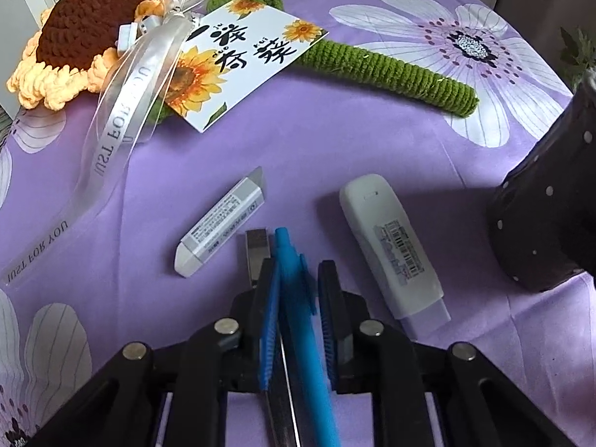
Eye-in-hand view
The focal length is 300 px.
Q: What's the actual width across the white eraser?
Options: 2.9 centimetres | 5.2 centimetres | 9.5 centimetres | 1.6 centimetres
A: 1.6 centimetres
Q: Could you figure out which of the crochet sunflower and the white correction tape is farther away?
Options: the white correction tape | the crochet sunflower
A: the crochet sunflower
Q: The card vs the metal utility knife, which is nearer the lens?
Options: the metal utility knife | the card
A: the metal utility knife
Q: Tell which is farther away: the white eraser or the blue pen.
Options: the white eraser | the blue pen
A: the white eraser
